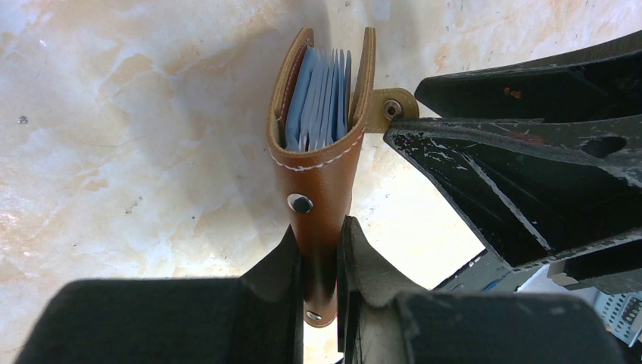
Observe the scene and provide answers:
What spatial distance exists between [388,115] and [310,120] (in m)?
0.065

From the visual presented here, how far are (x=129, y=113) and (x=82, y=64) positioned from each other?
0.020 metres

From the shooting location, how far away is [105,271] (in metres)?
0.136

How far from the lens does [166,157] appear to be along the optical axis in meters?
0.131

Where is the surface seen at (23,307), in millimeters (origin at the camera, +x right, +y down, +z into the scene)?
(-117, 48, 125)

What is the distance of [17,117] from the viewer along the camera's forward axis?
102 mm

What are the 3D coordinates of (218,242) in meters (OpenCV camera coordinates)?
(-0.053, 0.030, 0.160)

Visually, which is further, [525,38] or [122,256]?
[525,38]

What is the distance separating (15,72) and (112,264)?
7.8 cm

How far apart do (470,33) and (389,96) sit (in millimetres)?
98

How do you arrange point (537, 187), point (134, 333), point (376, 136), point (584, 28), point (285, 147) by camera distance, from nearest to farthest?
point (134, 333) → point (285, 147) → point (537, 187) → point (376, 136) → point (584, 28)

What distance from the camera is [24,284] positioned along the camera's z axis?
0.122 m

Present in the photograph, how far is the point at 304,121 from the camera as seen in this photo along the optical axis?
88 mm

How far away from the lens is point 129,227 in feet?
0.440

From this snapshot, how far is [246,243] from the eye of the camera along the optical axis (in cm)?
16.9

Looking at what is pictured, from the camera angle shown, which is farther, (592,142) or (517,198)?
(517,198)

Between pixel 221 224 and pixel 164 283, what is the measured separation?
0.127 meters

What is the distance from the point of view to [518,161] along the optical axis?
11.6cm

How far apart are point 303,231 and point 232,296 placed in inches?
2.33

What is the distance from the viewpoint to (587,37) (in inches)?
10.71

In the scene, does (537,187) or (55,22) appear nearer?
(55,22)

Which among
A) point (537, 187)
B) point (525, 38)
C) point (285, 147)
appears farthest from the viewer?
point (525, 38)

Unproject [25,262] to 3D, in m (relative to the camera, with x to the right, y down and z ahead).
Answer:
(-0.111, 0.029, 0.119)
